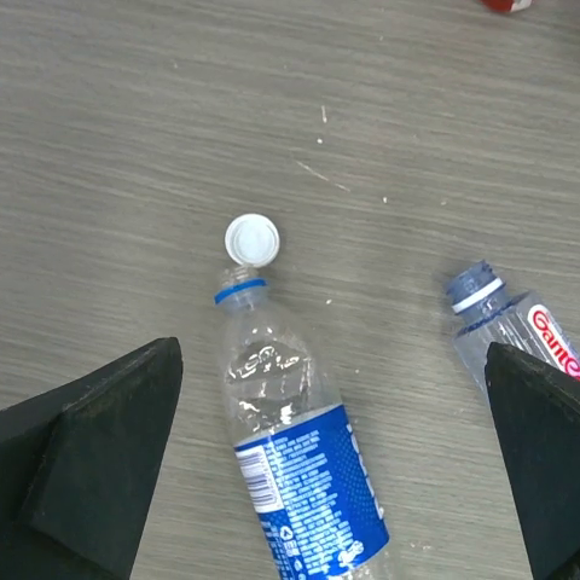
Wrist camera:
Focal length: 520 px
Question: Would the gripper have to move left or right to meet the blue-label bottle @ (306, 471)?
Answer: left

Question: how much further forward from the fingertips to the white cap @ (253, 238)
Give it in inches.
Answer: approximately 5.8 inches

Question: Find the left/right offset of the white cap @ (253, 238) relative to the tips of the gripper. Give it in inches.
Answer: left: 1.9 inches

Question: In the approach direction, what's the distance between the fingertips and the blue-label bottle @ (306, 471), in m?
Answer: approximately 0.017 metres

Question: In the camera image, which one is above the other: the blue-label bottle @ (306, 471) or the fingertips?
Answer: the fingertips

